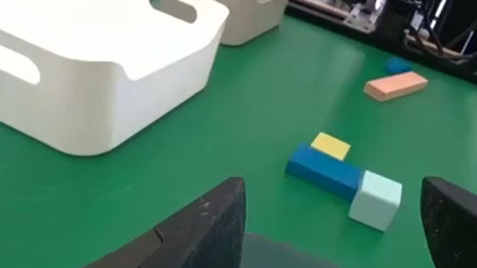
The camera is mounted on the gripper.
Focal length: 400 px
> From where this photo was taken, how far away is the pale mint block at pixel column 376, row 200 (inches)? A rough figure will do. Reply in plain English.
The distance from the camera to the pale mint block at pixel column 376, row 200 is 12 in.
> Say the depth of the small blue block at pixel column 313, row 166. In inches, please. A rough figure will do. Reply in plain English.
The depth of the small blue block at pixel column 313, row 166 is 13 in.
